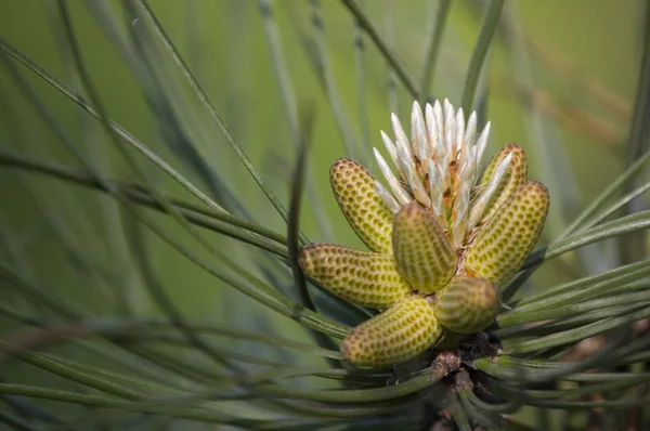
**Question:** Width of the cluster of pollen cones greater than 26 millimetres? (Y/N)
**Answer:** Y

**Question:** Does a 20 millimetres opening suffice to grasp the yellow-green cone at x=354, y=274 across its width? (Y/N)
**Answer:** Y

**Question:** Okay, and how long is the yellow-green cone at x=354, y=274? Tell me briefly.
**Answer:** About 18 millimetres.

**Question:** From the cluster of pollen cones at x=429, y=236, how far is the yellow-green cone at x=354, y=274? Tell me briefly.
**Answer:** 13 millimetres or so.

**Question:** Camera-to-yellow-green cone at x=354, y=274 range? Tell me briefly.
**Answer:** Maybe 186 millimetres.

